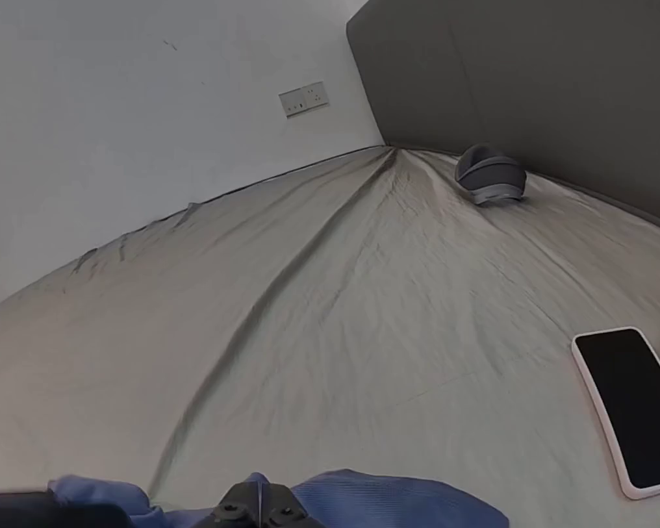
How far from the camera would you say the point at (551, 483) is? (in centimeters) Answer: Approximately 18.0 centimeters.
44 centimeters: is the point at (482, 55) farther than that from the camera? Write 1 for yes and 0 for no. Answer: 1
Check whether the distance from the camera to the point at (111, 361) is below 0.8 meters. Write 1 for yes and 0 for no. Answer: 1
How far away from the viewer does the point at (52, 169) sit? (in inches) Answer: Approximately 47.3 inches.
